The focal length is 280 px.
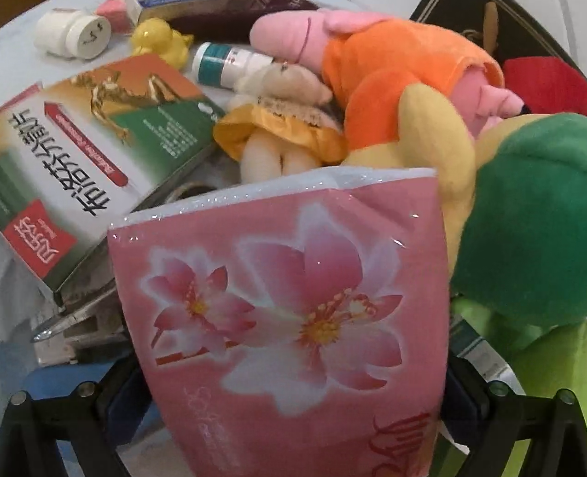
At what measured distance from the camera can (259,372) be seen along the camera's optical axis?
0.202 feet

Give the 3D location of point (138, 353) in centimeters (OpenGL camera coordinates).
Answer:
(-4.1, -3.0, -6.2)

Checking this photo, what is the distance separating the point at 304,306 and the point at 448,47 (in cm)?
14.9

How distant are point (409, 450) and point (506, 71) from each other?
31.3 centimetres

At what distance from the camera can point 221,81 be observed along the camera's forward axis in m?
0.182

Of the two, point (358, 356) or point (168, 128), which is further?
point (168, 128)

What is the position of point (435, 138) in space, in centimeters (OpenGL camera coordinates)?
(4.9, 3.5, -8.5)

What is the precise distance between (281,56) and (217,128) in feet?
0.298

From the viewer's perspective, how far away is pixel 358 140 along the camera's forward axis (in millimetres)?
122

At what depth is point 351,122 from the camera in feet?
0.407

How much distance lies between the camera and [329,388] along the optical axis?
0.203ft

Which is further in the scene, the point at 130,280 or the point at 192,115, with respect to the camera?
the point at 192,115

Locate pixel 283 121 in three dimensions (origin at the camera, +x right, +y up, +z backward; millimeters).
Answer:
(-5, 61, -139)

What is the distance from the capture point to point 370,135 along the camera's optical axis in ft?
0.380

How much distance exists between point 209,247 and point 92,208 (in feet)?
0.212

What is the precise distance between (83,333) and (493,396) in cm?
14.8

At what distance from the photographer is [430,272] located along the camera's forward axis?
0.199 feet

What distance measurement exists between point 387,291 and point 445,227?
0.056m

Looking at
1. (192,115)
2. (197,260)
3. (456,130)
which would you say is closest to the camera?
(197,260)

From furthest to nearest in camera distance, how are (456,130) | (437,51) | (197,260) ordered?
(437,51) > (456,130) > (197,260)

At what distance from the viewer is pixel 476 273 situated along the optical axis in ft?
0.319

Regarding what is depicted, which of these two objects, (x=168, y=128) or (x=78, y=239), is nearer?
(x=78, y=239)

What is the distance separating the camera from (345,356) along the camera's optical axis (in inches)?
2.42
